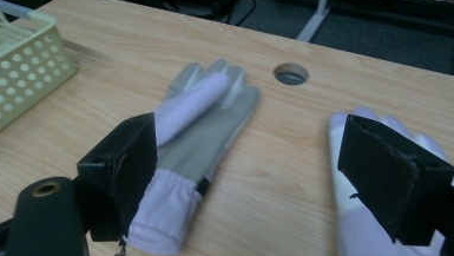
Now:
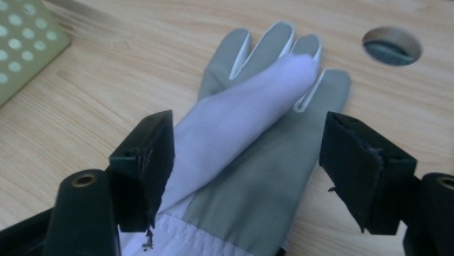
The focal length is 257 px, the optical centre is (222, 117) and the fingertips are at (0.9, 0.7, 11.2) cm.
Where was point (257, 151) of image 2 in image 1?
[196, 128]
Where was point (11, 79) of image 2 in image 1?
[35, 93]
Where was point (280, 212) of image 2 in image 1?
[205, 159]
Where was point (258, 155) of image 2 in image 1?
[196, 130]
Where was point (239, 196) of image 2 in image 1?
[182, 153]
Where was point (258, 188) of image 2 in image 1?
[194, 147]
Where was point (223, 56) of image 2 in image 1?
[181, 78]
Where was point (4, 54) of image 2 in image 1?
[33, 76]
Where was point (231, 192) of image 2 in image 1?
[178, 150]
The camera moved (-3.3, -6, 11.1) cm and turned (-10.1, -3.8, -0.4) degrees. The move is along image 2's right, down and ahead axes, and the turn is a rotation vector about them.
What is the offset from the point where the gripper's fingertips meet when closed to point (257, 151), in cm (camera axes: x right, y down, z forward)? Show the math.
Match in image 1: (196, 128)
Lens distortion: small
Corrected for the turn = (196, 128) rotated by (10.1, 3.8, 0.4) degrees = (213, 82)
Disparity in y = 82 - 151 = -69 px
Pixels from centre = 82 - 117 = -35 px
Depth = (focal length * move down - pixels from centre * move ahead) / disparity = (257 * (-6) - (-35) * 11.1) / (-69) = (-1542 - (-388.5)) / (-69) = -1153.5 / (-69) = 16.7 cm
Right of the camera = (x - centre x) * depth / focal length = (257 - 222) * 16.7 / 257 = 2.3 cm
Down from the camera = (y - centre y) * depth / focal length = (151 - 117) * 16.7 / 257 = 2.2 cm
Offset = (right, down, depth) - fingertips = (2.3, 2.2, 16.7) - (0.9, 0.7, 11.2) = (1.4, 1.5, 5.5) cm
Is that point where the fingertips would close? no
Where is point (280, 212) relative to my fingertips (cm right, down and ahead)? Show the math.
Match in image 1: (205, 159)
Lens distortion: small
Corrected for the turn = (205, 159) rotated by (10.1, 3.8, 0.4) degrees = (222, 113)
Disparity in y = 113 - 212 = -99 px
Pixels from centre = 113 - 117 = -4 px
Depth = (focal length * move down - pixels from centre * move ahead) / disparity = (257 * (-6) - (-4) * 11.1) / (-99) = (-1542 - (-44.4)) / (-99) = -1497.6 / (-99) = 15.1 cm
Right of the camera = (x - centre x) * depth / focal length = (280 - 222) * 15.1 / 257 = 3.4 cm
Down from the camera = (y - centre y) * depth / focal length = (212 - 117) * 15.1 / 257 = 5.6 cm
Offset = (right, down, depth) - fingertips = (3.4, 5.6, 15.1) - (0.9, 0.7, 11.2) = (2.5, 4.9, 3.9) cm
Is that point where the fingertips would close? no
